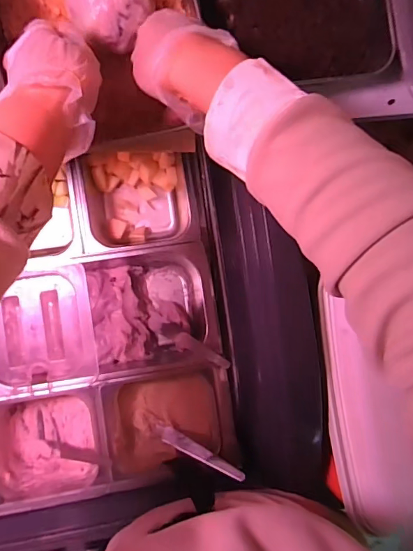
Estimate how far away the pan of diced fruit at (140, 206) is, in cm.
66.9
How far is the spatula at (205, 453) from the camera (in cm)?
62.9
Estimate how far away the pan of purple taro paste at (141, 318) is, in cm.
66.8
